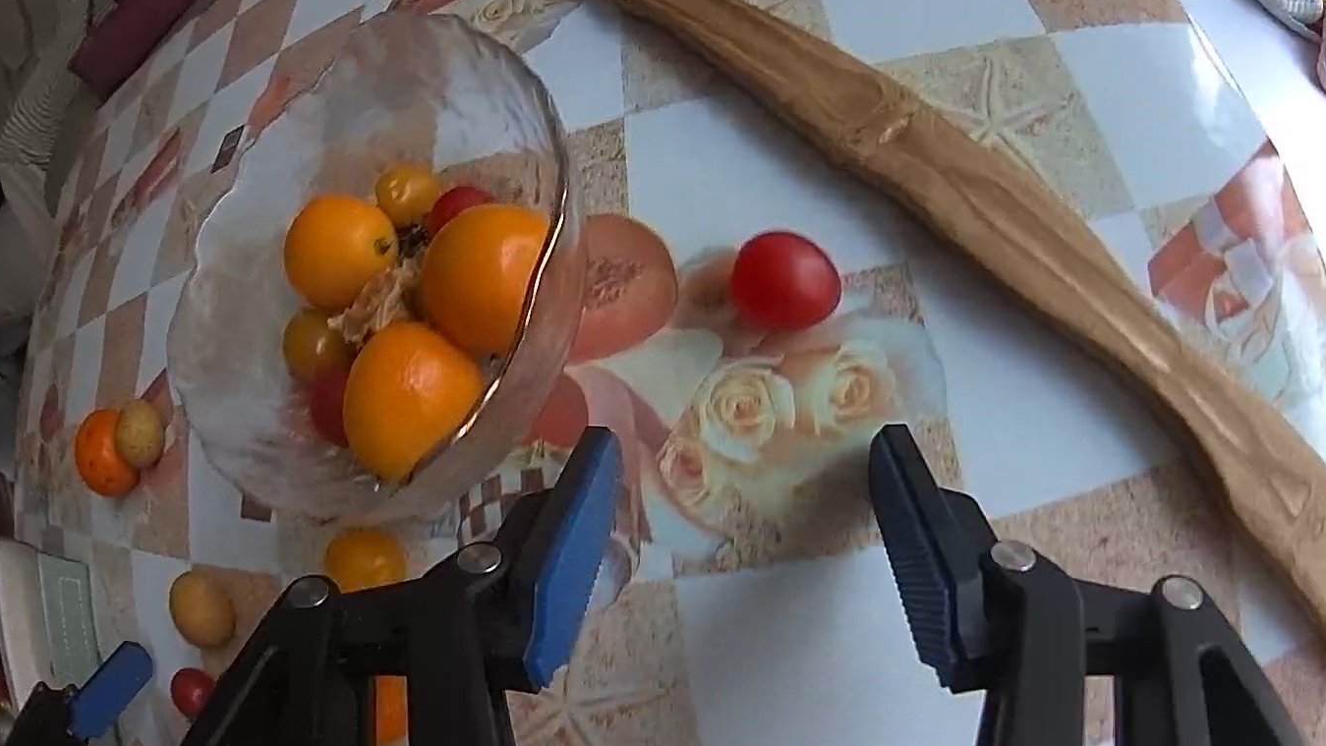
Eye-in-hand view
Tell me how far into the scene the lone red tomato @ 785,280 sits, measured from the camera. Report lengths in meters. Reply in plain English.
Seen from the camera, the lone red tomato @ 785,280 lies at a depth of 0.126 m.
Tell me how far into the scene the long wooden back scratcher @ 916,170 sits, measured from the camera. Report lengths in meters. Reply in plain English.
Seen from the camera, the long wooden back scratcher @ 916,170 lies at a depth of 0.138 m.
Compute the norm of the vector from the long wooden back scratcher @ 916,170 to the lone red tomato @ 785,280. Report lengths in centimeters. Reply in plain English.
The Euclidean distance from the long wooden back scratcher @ 916,170 to the lone red tomato @ 785,280 measures 4.4 cm.
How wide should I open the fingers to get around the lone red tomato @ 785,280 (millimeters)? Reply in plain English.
The breadth of the lone red tomato @ 785,280 is about 24 mm.
